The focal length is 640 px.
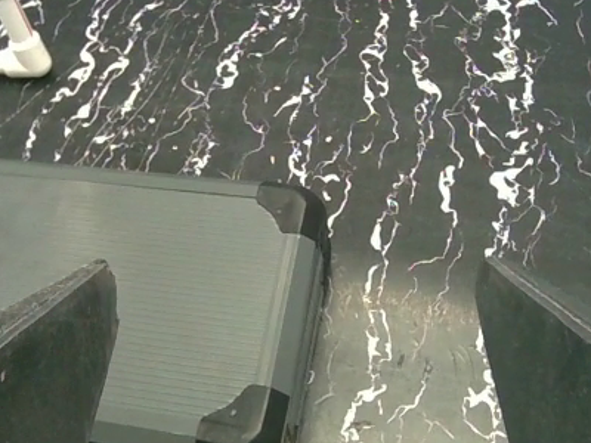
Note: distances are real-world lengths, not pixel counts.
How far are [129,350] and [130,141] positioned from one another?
0.960 ft

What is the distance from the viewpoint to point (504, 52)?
0.675 meters

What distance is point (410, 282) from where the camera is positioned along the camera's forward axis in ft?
1.785

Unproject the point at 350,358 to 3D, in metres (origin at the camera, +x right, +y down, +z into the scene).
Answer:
(0.044, 0.108, 0.514)

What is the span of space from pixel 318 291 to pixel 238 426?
118 mm

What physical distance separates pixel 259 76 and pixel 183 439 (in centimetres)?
41.7

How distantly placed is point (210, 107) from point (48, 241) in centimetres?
25.3

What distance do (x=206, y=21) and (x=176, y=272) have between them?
1.310 ft

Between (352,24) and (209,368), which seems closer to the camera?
(209,368)

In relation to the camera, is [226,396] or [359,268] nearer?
[226,396]

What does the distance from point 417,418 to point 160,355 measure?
0.198 meters

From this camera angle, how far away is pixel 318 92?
0.671 m

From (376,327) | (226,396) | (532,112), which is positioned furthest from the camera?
(532,112)

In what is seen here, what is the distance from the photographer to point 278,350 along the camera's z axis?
42.0 cm

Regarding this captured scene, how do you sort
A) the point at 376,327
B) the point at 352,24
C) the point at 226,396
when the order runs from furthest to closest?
the point at 352,24 → the point at 376,327 → the point at 226,396

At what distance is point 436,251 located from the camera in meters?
0.556

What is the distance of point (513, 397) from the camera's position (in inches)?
4.90

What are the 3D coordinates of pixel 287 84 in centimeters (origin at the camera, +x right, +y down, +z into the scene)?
(-0.9, -14.6, 68.0)

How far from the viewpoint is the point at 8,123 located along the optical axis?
69.0 cm

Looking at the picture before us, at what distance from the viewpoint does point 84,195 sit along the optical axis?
0.502m

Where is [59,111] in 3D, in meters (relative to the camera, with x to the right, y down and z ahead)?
(-0.256, -0.120, 0.694)

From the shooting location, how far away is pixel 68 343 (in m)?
0.118

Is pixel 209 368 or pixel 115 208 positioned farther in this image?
pixel 115 208
